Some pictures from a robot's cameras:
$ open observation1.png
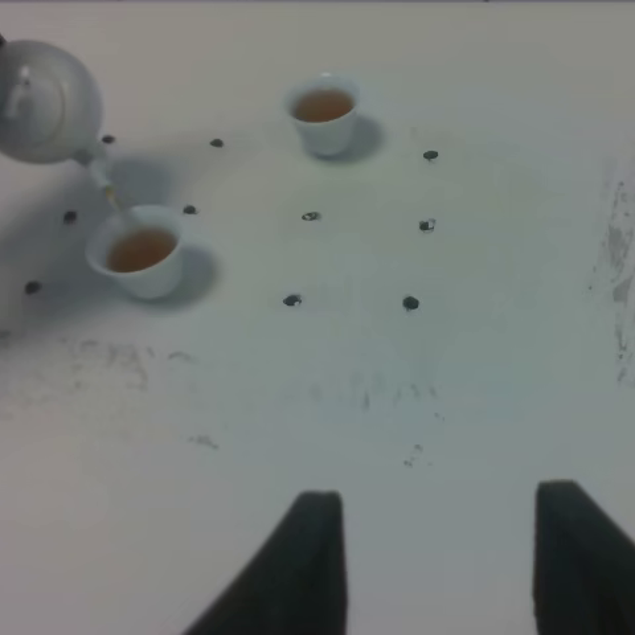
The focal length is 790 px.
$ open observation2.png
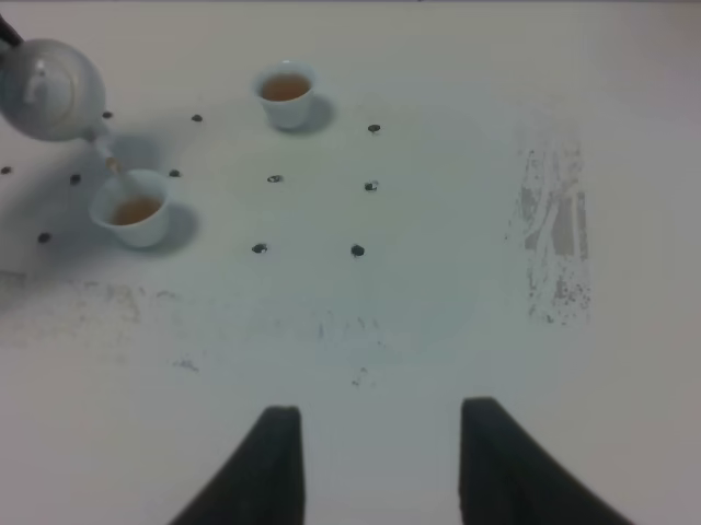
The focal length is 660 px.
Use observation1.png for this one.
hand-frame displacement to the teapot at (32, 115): left: 20.4 centimetres, up: 1.1 centimetres and forward: 35.0 centimetres
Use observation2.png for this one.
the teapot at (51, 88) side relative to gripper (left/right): left
